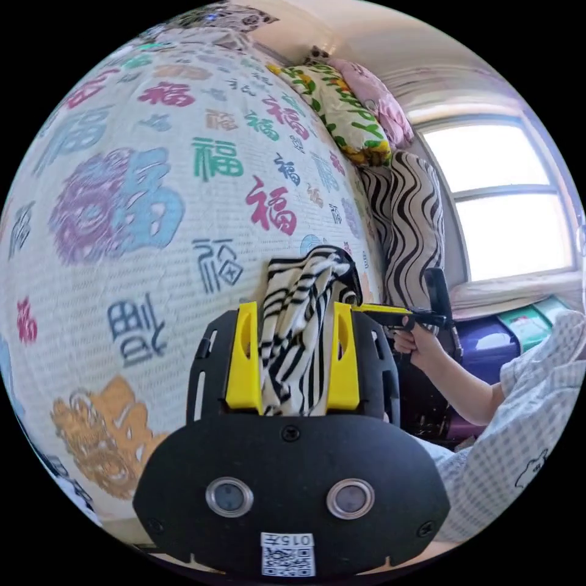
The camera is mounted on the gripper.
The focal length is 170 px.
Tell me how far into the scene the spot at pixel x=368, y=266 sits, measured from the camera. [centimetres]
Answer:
approximately 78.3 centimeters
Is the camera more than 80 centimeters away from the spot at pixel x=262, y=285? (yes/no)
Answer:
no
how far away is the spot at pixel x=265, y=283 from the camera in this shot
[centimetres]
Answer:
approximately 31.9 centimeters
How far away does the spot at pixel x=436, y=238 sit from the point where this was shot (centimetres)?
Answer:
approximately 76.9 centimeters
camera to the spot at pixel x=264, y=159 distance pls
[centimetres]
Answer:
approximately 34.5 centimeters
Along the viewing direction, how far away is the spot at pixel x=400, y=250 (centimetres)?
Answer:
approximately 84.1 centimeters
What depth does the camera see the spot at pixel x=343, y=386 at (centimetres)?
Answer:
approximately 6.7 centimeters
